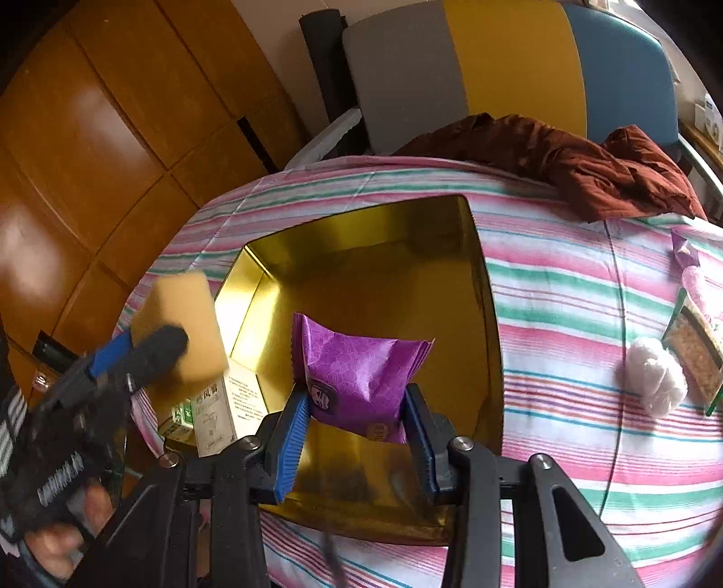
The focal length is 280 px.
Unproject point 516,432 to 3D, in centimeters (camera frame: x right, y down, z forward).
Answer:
(11.5, 8.2, 16.1)

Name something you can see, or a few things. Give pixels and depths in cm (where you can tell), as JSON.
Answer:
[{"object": "dark red cloth", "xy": [588, 168]}, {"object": "white carton", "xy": [226, 407], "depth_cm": 19.5}, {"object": "flat snack pack", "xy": [696, 348]}, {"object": "white fluffy ball", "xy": [655, 380]}, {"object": "purple snack packet", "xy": [357, 367], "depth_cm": 10.1}]

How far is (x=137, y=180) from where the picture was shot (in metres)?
0.625

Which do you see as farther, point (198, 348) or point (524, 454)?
point (524, 454)

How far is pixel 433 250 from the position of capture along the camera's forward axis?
281mm

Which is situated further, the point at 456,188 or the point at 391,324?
the point at 456,188

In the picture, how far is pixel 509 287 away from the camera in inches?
8.87

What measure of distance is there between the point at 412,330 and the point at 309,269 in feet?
0.529

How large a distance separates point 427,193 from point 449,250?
0.384 ft

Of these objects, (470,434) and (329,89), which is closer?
(470,434)

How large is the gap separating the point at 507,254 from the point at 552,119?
2.292ft

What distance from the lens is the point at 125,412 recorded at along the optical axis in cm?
8.1

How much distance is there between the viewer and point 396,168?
40.5 centimetres

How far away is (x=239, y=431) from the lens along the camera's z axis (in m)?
0.182

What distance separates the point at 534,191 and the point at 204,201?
1.043m

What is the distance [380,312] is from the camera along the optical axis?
0.264 m

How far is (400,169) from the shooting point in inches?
15.60

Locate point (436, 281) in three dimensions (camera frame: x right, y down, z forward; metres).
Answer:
(0.078, -0.034, 0.259)
